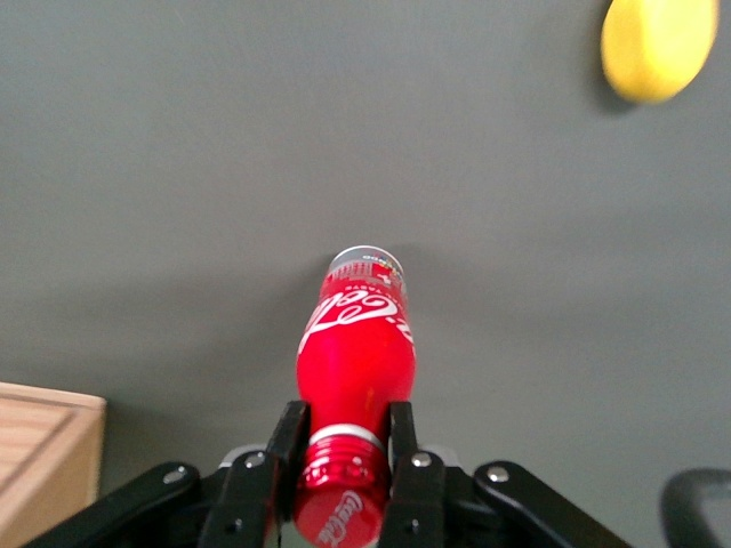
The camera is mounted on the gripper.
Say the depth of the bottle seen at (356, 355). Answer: ~15.6cm
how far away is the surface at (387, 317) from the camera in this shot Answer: ~17.7cm
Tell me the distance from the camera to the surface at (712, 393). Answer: ~40.8cm
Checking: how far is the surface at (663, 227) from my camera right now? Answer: ~35.2cm
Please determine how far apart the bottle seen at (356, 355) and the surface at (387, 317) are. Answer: ~2.6cm
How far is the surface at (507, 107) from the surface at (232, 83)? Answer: ~18.9cm
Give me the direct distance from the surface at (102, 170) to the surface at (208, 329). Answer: ~13.1cm
